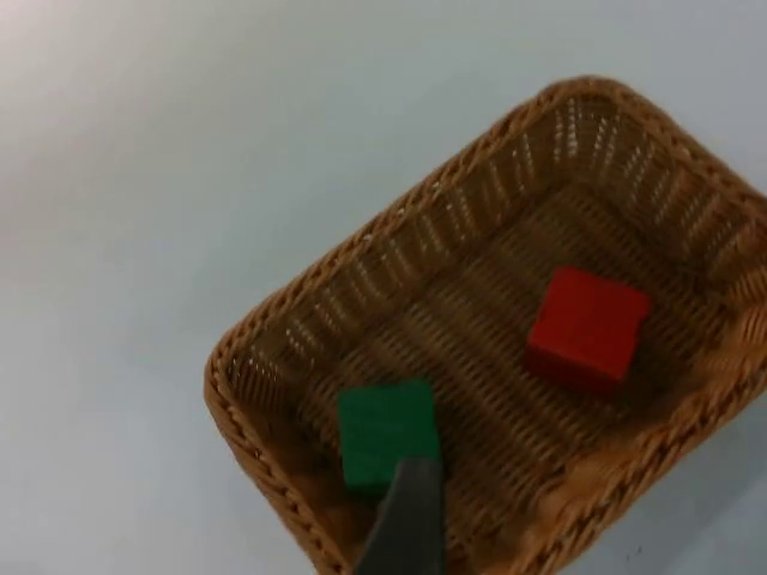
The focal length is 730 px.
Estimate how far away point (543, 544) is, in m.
0.334
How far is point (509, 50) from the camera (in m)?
0.508
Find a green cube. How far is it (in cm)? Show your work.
Position in the image: (386, 434)
Endpoints: (340, 445), (437, 431)
Apparent size = sqrt((437 - 340)^2 + (445 - 431)^2) = 98 px
Real size ≈ 4.9 cm
Depth = focal length * real size / apparent size = 730 * 4.9 / 98 = 36.5 cm
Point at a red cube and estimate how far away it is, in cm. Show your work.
Position in the image: (587, 327)
Endpoints: (568, 385), (603, 278)
Apparent size = sqrt((603 - 568)^2 + (385 - 278)^2) = 113 px
Real size ≈ 6.1 cm
Depth = focal length * real size / apparent size = 730 * 6.1 / 113 = 39.4 cm
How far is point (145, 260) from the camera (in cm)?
48.5
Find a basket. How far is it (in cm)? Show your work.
Position in the image: (396, 229)
Endpoints: (399, 199), (632, 503)
Apparent size = sqrt((632 - 399)^2 + (503 - 199)^2) = 383 px
Real size ≈ 19.6 cm
Depth = focal length * real size / apparent size = 730 * 19.6 / 383 = 37.4 cm
